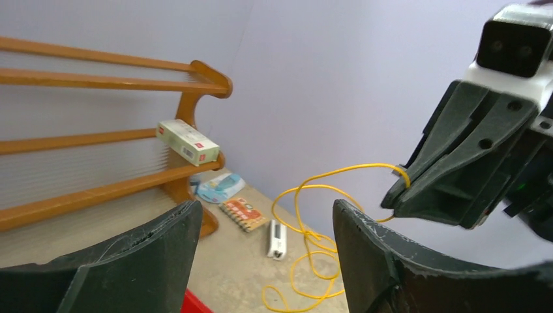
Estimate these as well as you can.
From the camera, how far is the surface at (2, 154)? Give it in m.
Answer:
about 0.355 meters
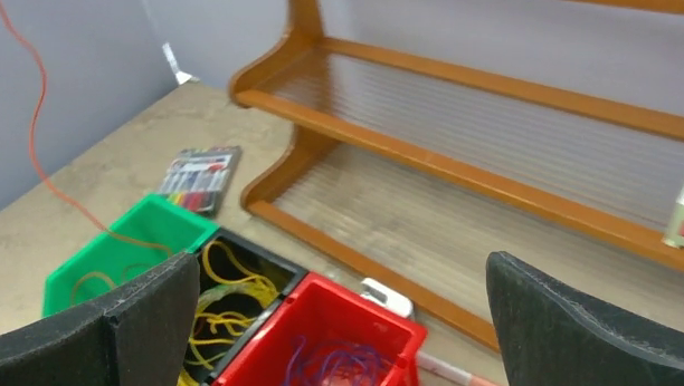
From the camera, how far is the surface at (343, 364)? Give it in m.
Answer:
about 0.437 meters
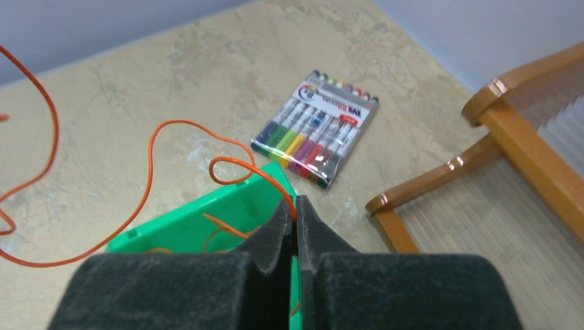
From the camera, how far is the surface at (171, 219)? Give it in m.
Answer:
about 0.228 meters
